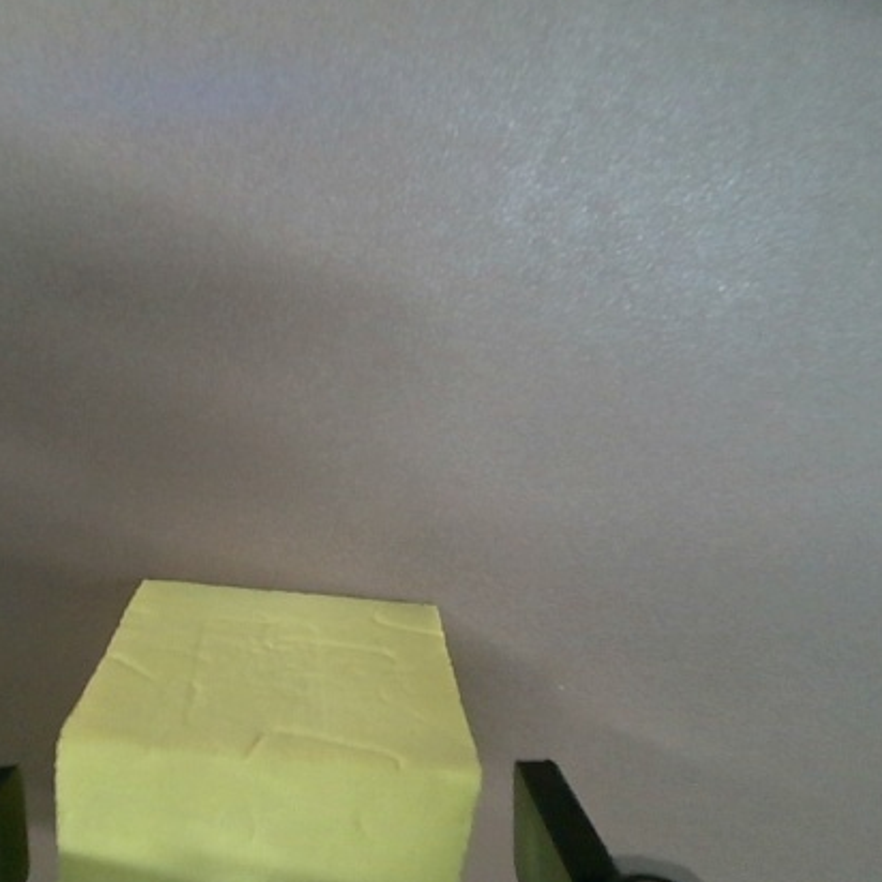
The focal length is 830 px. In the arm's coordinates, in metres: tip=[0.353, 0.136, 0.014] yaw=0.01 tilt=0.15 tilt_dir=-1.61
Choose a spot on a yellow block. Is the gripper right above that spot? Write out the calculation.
Yellow block: at (266, 767)
Where the gripper would land: (272, 774)
Error right in the image: about 0.001 m
Error up in the image: about 0.028 m
Image right, in the arm's axes = (cos(yaw), sin(yaw)) = (cos(0.01), sin(0.01)) = (1.000, 0.010)
Image up, in the arm's axes = (-sin(yaw), cos(yaw)) = (-0.010, 1.000)
Move = error right * image right + error up * image up = 0.001 * (1.000, 0.010) + 0.028 * (-0.010, 1.000) = (0.001, 0.028) m
New position = tip + move = (0.353, 0.136) + (0.001, 0.028) = (0.354, 0.164) m
Distance to move = sqrt(0.001^2 + 0.028^2) = 0.028 m
Lined up (within 0.02 m)? 0.028 >= 0.02, so no
